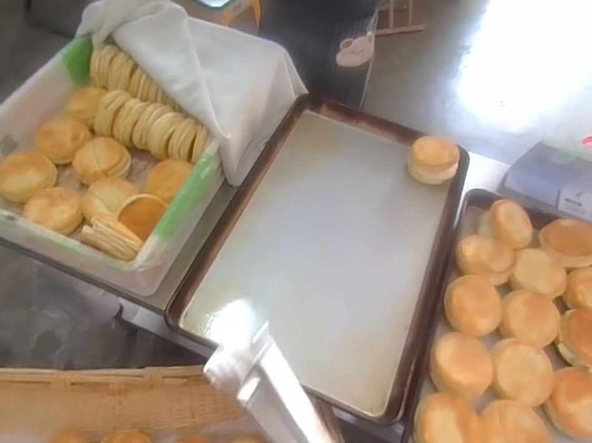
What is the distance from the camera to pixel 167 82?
2.829 ft

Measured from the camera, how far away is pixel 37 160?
2.659 feet

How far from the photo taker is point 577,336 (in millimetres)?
707

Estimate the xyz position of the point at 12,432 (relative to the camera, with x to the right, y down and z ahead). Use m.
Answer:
(-0.511, 0.381, 0.759)

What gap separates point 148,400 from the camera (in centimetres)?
77.8

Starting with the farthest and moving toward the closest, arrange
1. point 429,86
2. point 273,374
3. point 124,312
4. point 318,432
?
point 429,86 > point 124,312 > point 273,374 > point 318,432

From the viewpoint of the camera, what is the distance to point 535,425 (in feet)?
2.071

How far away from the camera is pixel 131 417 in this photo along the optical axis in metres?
0.777

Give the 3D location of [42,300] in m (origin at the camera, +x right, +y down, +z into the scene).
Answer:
(-0.637, 0.198, 1.062)

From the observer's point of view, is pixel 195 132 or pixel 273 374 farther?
pixel 195 132

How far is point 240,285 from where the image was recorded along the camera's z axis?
0.756 m

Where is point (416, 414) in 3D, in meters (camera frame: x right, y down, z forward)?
(0.181, 0.291, 0.634)

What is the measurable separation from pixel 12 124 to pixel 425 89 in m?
2.068

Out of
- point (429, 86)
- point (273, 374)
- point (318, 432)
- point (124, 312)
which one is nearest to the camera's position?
point (318, 432)

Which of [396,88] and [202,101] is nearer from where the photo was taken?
[202,101]

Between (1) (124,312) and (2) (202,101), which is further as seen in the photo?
(1) (124,312)

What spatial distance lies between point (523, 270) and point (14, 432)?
3.166 feet

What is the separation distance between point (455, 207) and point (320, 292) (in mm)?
327

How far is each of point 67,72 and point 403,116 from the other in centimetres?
173.8

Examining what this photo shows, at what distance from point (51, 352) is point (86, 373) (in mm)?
948

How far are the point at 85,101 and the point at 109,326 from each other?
2.901ft

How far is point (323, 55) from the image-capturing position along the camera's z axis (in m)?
1.125

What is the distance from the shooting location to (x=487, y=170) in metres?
0.949
